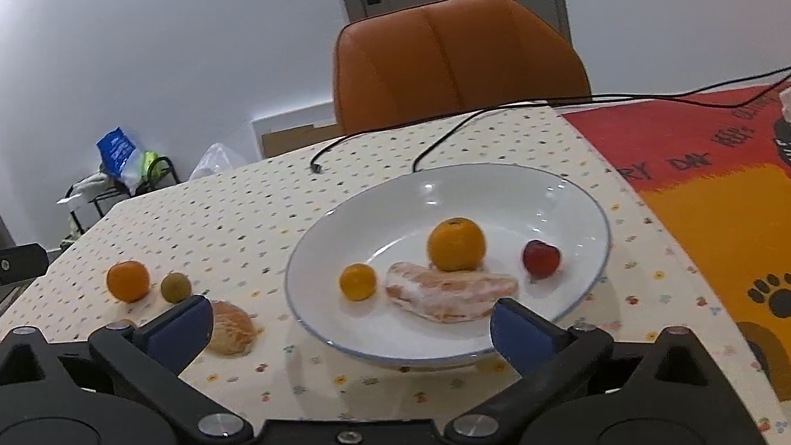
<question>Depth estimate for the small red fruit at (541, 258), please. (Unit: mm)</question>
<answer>Depth: 244 mm.</answer>
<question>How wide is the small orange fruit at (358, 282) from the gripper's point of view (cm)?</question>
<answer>Close to 2.5 cm.</answer>
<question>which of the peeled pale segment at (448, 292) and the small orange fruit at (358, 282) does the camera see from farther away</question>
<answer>The small orange fruit is further away.</answer>
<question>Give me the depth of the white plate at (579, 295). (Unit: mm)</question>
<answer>Maybe 185 mm.</answer>
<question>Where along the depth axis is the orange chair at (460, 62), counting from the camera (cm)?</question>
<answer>About 74.3 cm from the camera.</answer>
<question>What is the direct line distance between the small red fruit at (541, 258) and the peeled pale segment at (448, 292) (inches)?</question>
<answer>approx 2.5 in</answer>
